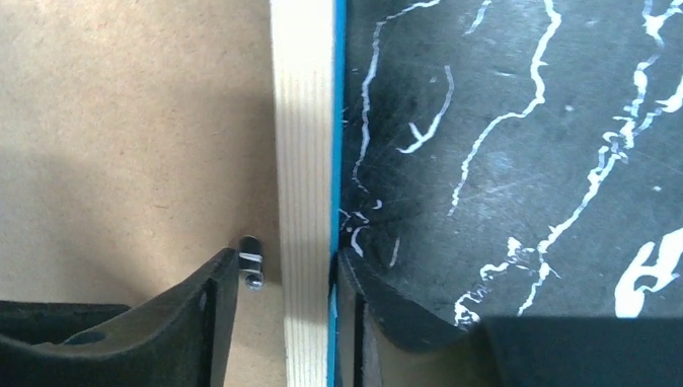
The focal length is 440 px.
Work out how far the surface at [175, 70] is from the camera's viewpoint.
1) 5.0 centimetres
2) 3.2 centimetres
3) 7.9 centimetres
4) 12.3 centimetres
4
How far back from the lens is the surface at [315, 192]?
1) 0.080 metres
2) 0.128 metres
2
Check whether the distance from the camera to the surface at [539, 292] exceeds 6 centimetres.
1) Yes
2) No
1
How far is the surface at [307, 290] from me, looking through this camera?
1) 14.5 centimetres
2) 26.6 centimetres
1
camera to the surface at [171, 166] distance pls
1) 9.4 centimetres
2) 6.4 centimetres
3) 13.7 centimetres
3
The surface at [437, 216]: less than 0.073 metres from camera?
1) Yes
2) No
2
